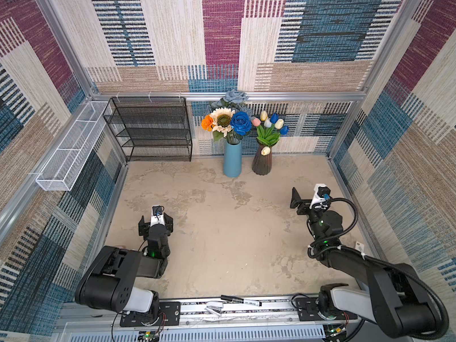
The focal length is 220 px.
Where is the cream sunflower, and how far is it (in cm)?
(222, 120), 78.0 cm
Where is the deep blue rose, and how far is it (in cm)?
(242, 122), 70.6 cm
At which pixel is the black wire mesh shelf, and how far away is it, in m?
(152, 129), 1.130 m
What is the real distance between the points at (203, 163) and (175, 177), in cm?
17.8
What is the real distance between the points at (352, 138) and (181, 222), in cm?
95.0
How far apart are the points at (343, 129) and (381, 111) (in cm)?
23.5
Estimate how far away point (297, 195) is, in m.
0.792
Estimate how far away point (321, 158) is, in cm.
124.4
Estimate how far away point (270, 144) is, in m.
0.981
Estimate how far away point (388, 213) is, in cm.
86.8
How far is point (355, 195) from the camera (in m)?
1.085
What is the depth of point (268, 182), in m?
1.130
